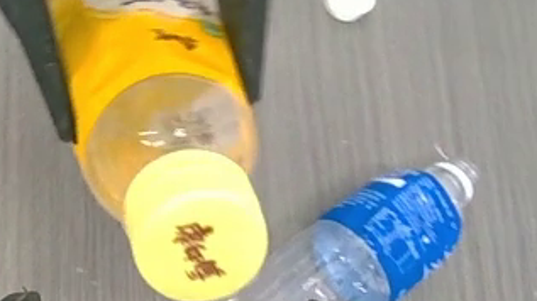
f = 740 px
(1) How much is the width of the yellow cap? Answer in centimeters. Tell me briefly.
Solution: About 2.9 cm.
(2) Figure out whether the orange juice bottle or the yellow cap is nearer the camera. Tell me briefly.
Solution: Closer: the yellow cap
(3) The yellow cap at (195,224) and the orange juice bottle at (139,88): distance? Answer in centimeters. Tell me briefly.
Solution: Close to 4.9 cm.
